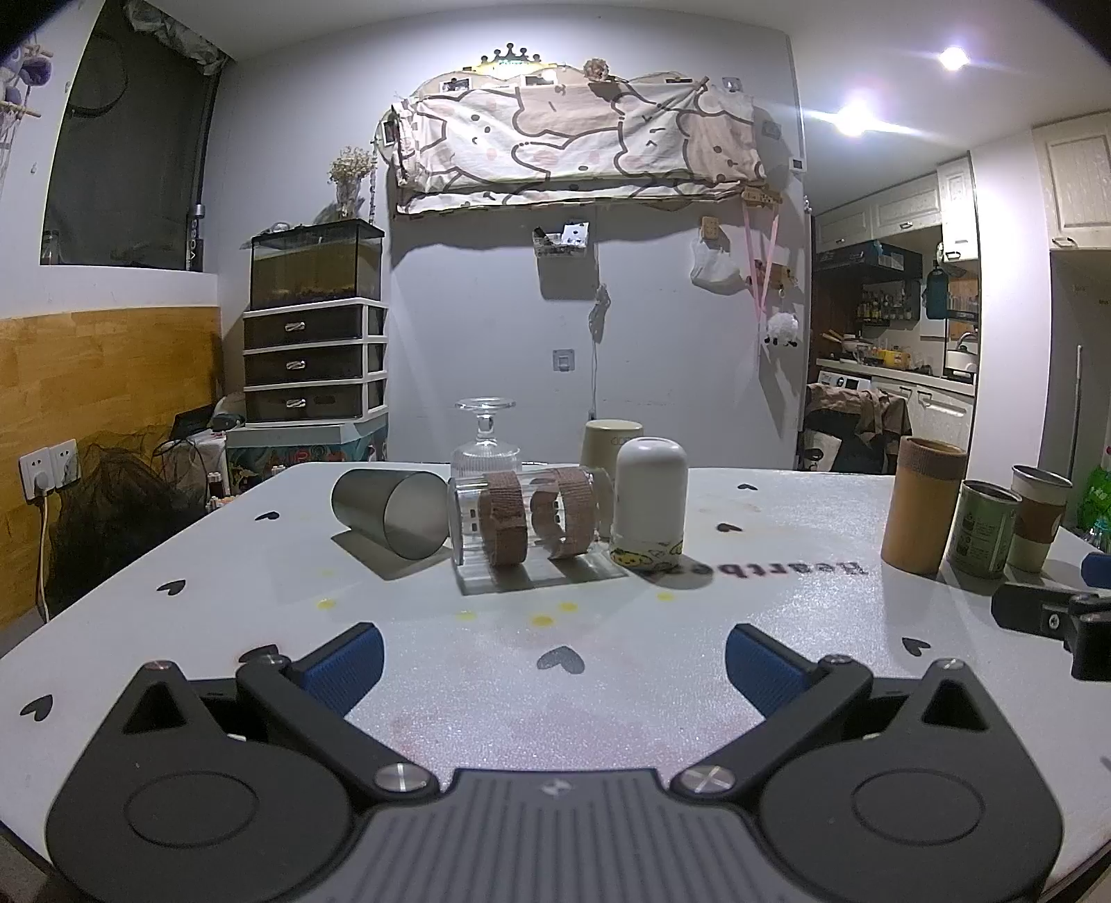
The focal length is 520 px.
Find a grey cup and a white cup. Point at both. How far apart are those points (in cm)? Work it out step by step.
Grey cup: at (391, 512), depth ≈ 40.7 cm
White cup: at (650, 511), depth ≈ 41.8 cm
Gap in the image plane ≈ 21.0 cm
Depth gap = 41.8 - 40.7 = 1.1 cm
Total distance = √(gap in the image plane² + depth gap²) = √(21.0² + 1.1²) = 21.0 cm
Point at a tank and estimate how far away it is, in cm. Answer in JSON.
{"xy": [316, 264], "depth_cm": 104.2}
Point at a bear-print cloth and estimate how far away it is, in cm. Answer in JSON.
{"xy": [577, 146], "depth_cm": 107.7}
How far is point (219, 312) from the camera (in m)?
1.23
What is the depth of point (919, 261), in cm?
231.9
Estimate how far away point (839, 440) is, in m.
1.34
